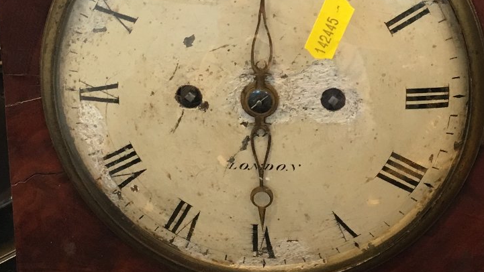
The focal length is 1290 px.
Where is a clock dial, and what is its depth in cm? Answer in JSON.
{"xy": [263, 76], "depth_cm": 57.9}
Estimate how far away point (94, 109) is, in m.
0.59
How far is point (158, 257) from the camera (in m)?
0.61
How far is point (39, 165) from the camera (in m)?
0.61
